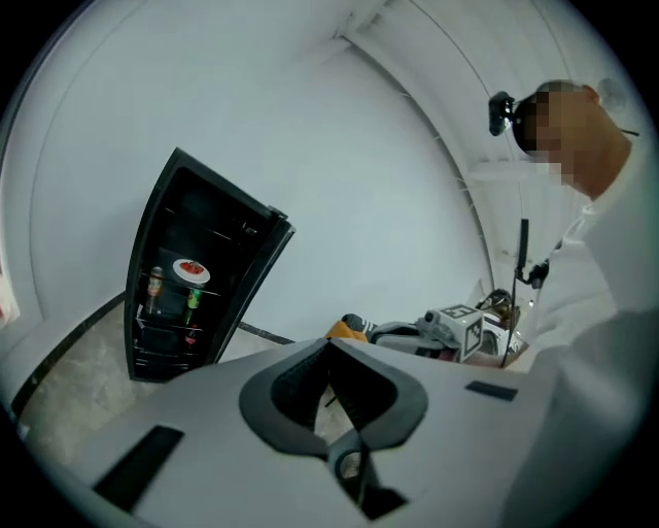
Question: Please report the distance between the lens and the spot at pixel (x=391, y=149). I need it in inches. Round it. Tell me briefly.
Answer: The range from the camera to the spot at pixel (x=391, y=149) is 43 inches.

Question: At which pixel can you see a plate, and how far away, in inches?
Answer: (x=192, y=270), 20 inches

